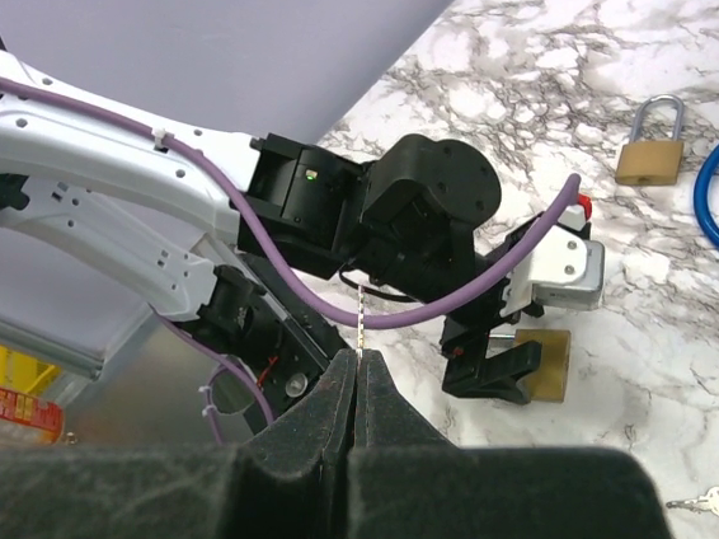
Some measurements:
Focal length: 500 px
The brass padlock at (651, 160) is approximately 2 in in width.
